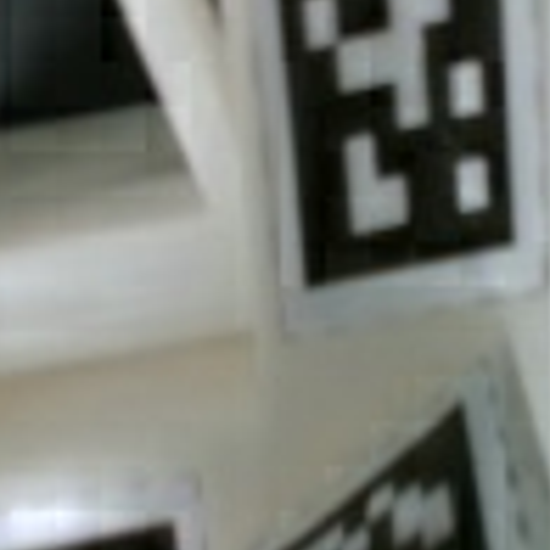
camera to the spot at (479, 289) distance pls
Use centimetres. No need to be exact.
9

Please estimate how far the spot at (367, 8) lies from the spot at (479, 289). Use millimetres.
19

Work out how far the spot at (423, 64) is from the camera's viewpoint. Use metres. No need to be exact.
0.08

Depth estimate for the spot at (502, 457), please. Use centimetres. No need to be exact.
7

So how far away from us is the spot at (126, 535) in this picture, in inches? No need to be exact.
4

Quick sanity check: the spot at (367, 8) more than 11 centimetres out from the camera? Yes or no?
no

